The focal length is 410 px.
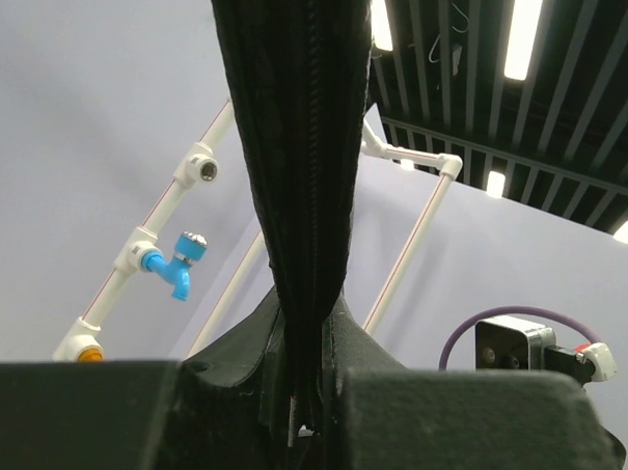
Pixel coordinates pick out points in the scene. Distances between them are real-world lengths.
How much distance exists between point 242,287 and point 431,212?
0.52 m

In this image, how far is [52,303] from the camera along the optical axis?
2.492 ft

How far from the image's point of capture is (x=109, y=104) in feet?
2.36

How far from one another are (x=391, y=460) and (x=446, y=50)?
250.7 centimetres

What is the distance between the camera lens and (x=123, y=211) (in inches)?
31.97

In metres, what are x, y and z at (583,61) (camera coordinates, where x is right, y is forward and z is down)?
(1.275, 1.891, -0.819)

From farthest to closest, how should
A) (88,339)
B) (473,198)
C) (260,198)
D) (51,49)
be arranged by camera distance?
(473,198), (51,49), (88,339), (260,198)

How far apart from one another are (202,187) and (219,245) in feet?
0.58

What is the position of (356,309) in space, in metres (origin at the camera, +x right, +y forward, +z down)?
(0.097, 0.923, 0.171)

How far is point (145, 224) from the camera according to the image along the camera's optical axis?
0.58 m

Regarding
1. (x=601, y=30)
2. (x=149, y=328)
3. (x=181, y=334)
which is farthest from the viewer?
(x=601, y=30)

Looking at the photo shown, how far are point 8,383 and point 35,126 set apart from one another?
2.476 ft

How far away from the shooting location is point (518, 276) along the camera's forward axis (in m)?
0.82

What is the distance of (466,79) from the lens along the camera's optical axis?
2337 mm

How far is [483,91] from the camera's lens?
237.3 cm

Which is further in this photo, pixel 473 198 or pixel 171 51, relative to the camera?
pixel 473 198

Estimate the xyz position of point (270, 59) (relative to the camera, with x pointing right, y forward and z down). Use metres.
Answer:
(-0.007, 0.071, -0.030)

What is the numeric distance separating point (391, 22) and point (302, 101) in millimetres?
2519

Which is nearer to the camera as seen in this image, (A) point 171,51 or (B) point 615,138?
(A) point 171,51

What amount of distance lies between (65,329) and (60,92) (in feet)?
1.46

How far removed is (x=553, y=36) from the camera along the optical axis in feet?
6.17

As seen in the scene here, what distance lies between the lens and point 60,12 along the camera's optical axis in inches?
24.43

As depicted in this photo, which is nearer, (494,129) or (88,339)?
(88,339)
